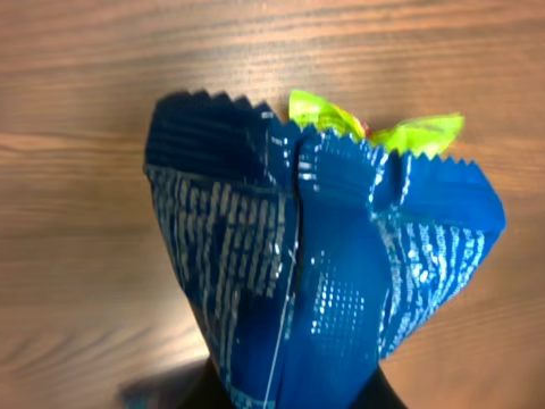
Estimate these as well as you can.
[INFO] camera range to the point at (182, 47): 27.4 cm
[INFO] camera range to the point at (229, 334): 6.7 cm
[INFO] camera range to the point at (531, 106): 34.0 cm
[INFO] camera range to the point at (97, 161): 28.1 cm
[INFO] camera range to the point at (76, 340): 30.9 cm
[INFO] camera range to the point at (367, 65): 30.3 cm
